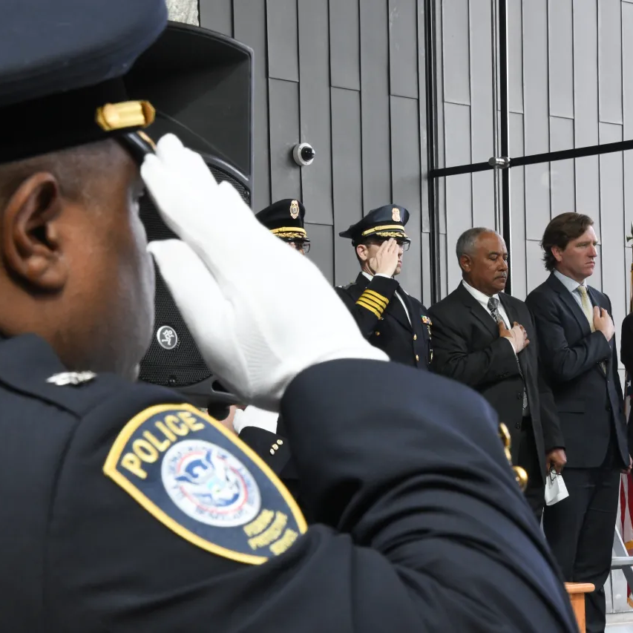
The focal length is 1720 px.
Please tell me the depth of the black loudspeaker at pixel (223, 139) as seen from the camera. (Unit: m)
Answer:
Around 3.16 metres.
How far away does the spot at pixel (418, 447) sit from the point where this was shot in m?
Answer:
Around 2.38 metres.
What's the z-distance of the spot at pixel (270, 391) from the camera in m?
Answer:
Around 2.47 metres.
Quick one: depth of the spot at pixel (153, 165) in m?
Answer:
Around 2.47 metres.
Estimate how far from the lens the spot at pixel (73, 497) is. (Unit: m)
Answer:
Around 2.30 metres.
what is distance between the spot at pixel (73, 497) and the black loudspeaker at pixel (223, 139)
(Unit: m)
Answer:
Around 1.04 metres.
